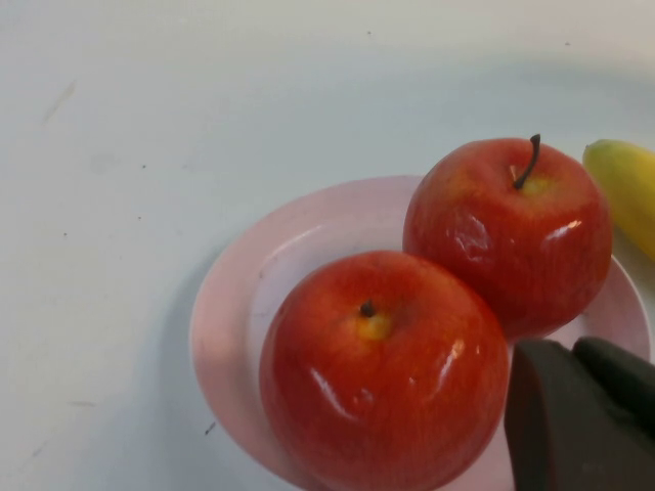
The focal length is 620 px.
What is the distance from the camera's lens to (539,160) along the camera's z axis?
234 mm

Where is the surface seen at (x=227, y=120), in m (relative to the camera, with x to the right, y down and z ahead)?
(-0.066, -0.092, 0.426)

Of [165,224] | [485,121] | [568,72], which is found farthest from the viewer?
[568,72]

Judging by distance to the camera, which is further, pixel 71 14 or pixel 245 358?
pixel 71 14

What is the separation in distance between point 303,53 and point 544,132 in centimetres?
20.6

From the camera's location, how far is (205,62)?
1.624 feet

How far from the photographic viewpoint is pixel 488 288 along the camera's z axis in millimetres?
219

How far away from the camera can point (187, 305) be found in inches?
11.78

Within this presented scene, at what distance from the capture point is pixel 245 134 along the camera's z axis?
1.343 ft

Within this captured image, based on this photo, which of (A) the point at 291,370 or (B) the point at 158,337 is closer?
(A) the point at 291,370

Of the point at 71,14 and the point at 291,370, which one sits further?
the point at 71,14

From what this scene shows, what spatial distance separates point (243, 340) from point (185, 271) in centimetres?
6.3

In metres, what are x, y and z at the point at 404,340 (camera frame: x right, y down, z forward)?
(0.023, 0.025, 0.176)

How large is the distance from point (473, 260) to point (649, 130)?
8.69 inches

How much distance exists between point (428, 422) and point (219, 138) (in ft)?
0.938

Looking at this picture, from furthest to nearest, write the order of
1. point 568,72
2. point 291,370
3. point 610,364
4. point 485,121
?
point 568,72
point 485,121
point 291,370
point 610,364

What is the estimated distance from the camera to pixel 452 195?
0.742ft

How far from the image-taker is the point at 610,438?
7.9cm

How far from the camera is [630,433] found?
80mm

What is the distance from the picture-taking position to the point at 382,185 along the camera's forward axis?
0.327 meters

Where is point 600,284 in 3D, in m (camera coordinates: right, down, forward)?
(0.102, 0.012, 0.230)

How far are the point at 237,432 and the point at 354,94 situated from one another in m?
0.277

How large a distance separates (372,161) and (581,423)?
0.992 feet
